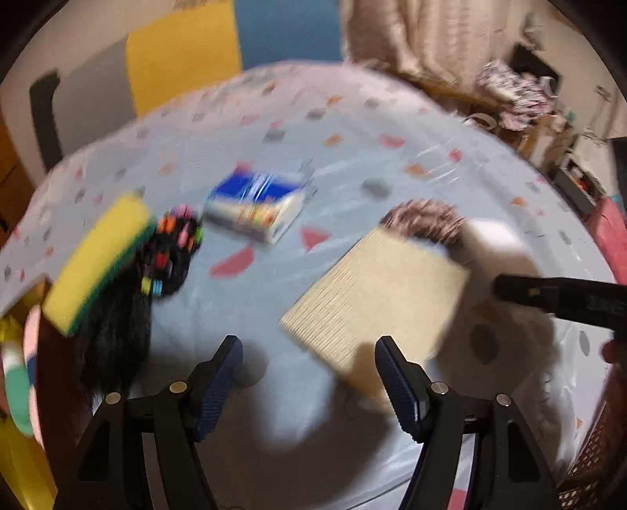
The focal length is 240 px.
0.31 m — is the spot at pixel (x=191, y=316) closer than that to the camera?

Yep

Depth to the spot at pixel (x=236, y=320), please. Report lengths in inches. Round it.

Close to 6 in.

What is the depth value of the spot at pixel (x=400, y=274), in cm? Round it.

Depth: 16 cm.

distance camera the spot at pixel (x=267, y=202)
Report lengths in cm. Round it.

Its depth is about 18 cm.

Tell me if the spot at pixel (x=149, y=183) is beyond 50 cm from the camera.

Nope

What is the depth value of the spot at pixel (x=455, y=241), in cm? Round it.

Estimated at 19 cm.

